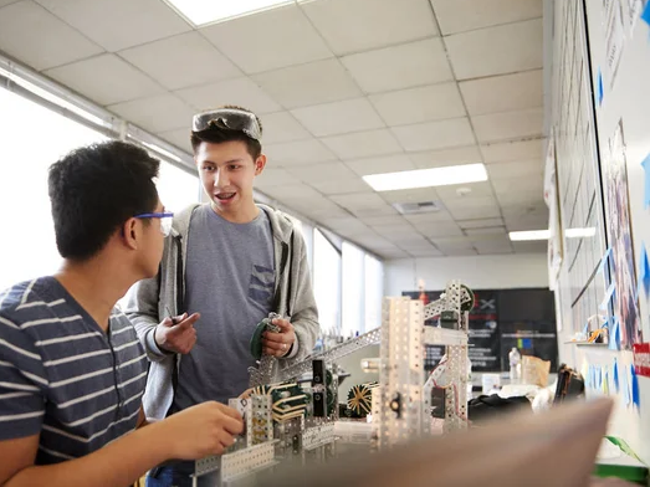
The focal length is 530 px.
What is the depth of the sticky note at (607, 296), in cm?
138.1
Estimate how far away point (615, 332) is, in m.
1.290
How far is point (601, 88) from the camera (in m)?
1.324
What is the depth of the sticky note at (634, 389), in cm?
112.7
